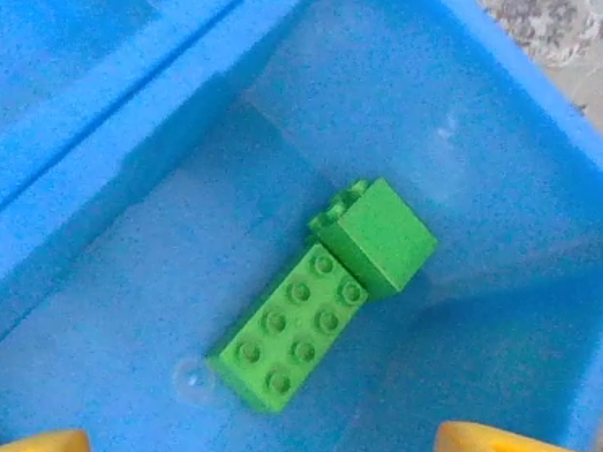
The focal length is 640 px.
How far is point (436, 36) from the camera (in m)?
0.211
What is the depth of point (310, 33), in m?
0.237
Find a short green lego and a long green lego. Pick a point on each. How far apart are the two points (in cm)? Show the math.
Short green lego: at (386, 235), depth ~ 25.5 cm
Long green lego: at (292, 326), depth ~ 24.2 cm
Difference in the image plane ~ 5.2 cm
Depth difference = 25.5 - 24.2 = 1.3 cm
Distance = sqrt(difference in the image plane**2 + depth difference**2) = sqrt(5.2**2 + 1.3**2) = 5.4 cm
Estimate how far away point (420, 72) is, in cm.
22.5
